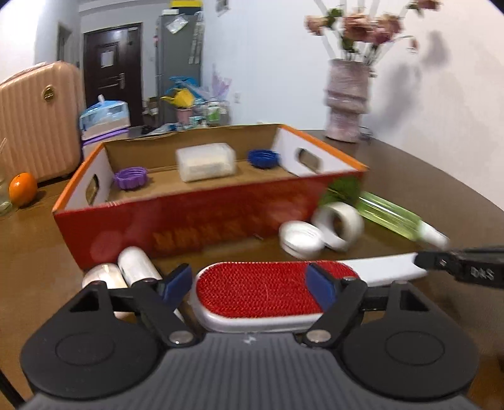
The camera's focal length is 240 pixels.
red-faced lint brush (x, y) ... (261, 290)
estimated width of the blue cap ... 5.6 cm.
red cardboard box pixel ... (189, 220)
pixel of the purple cap ... (130, 178)
